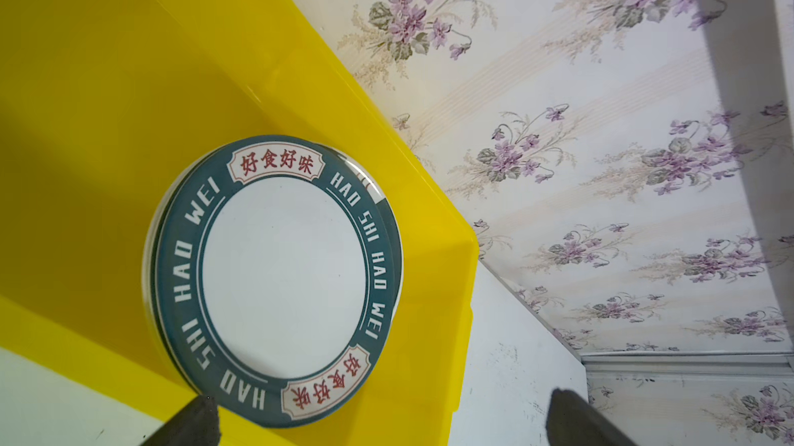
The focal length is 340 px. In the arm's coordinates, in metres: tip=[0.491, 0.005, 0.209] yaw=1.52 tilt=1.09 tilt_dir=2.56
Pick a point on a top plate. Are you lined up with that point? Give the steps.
Top plate: at (283, 275)
Going straight down, the gripper lands at: (174, 393)
Offset right in the picture ≈ 0.040 m
Offset up in the picture ≈ 0.070 m
Picture right, in the arm's axes = (cos(yaw), sin(yaw)) = (cos(1.52), sin(1.52)) = (0.051, 0.999)
Picture up, in the arm's axes = (-sin(yaw), cos(yaw)) = (-0.999, 0.051)
Move = offset right × picture right + offset up × picture up = 0.040 × (0.051, 0.999) + 0.070 × (-0.999, 0.051) = (-0.068, 0.044) m
Target = tip + move = (0.491, 0.005) + (-0.068, 0.044) = (0.423, 0.049) m
Distance to move = √((-0.068)² + 0.044²) = 0.081 m
Lined up (within 0.02 m)? 0.081 ≥ 0.02, so no
